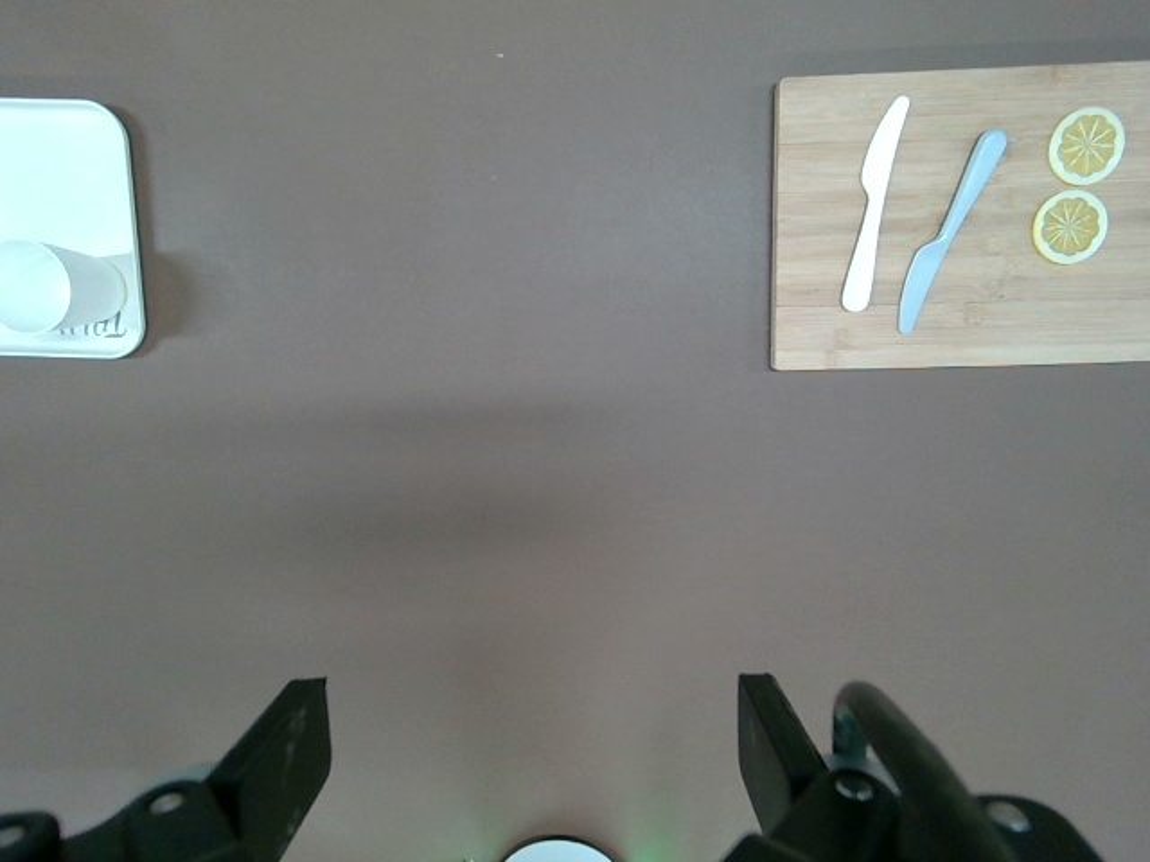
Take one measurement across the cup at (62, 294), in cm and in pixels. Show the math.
True size ≈ 6.4 cm
Endpoints: (62, 248), (62, 327)
Size in pixels = 327 - 248 = 79 px
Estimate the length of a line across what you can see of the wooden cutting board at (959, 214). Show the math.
True size ≈ 24.0 cm
Endpoints: (957, 70), (963, 364)
Size in pixels = √((963 - 957)² + (364 - 70)²) = 294 px
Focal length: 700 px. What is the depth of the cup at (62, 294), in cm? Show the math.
Depth = focal length · true size / size in pixels = 700 · 6.4 / 79 = 56.7 cm
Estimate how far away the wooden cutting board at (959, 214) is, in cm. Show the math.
Depth = focal length · true size / size in pixels = 700 · 24.0 / 294 = 57.1 cm
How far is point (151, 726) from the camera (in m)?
0.705
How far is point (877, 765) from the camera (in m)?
0.117
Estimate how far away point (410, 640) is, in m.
0.677
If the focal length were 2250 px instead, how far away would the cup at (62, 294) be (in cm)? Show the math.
Depth = focal length · true size / size in pixels = 2250 · 6.4 / 79 = 182.3 cm
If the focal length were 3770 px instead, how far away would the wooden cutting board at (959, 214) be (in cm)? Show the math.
Depth = focal length · true size / size in pixels = 3770 · 24.0 / 294 = 307.8 cm
